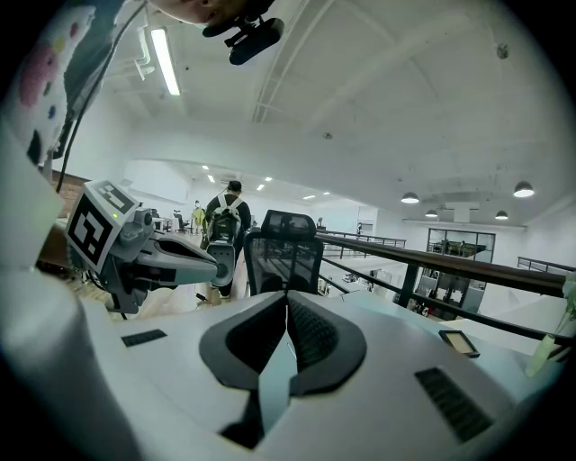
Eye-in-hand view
Operator: Is the gap between the camera and pixel (244, 149) smaller than 590 centimeters? Reply YES or NO.
Robot: YES
Operator: Note to self: check how much farther pixel (388, 235) is from the camera than pixel (166, 184).
Robot: 127 centimeters
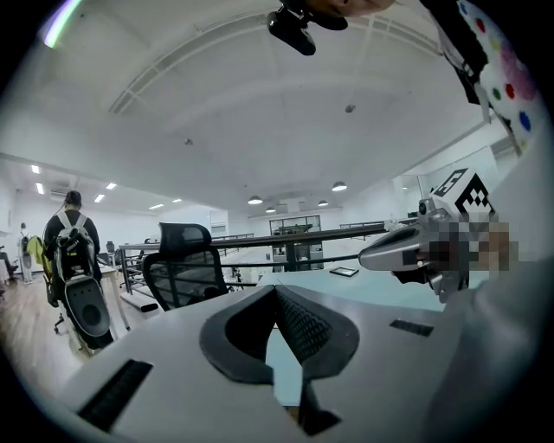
Operator: Is the gap between the camera and pixel (211, 246) smaller than 35 centimeters? Reply YES or NO.
Robot: NO
